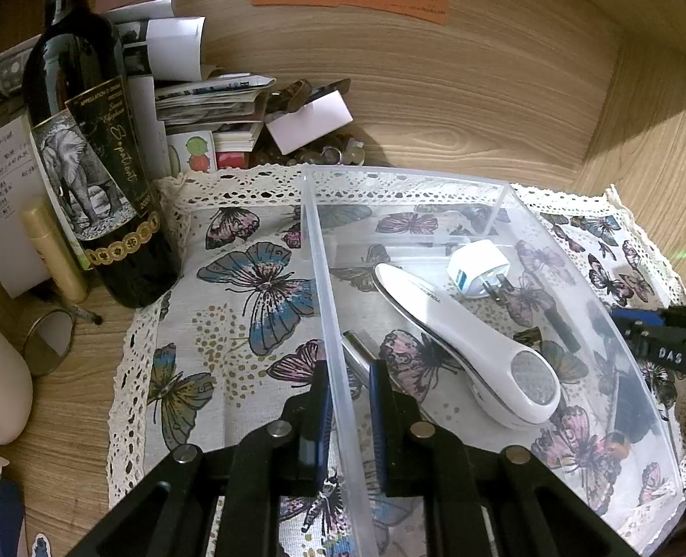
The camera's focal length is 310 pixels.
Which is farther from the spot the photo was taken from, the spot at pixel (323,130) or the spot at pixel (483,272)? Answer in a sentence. The spot at pixel (323,130), it's more distant.
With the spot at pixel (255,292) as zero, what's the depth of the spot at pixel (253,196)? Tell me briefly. 3.6 cm farther.
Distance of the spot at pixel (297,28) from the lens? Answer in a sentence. The camera is 23.7 cm from the spot at pixel (297,28).
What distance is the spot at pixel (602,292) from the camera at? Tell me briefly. Looks like 25.0 cm.
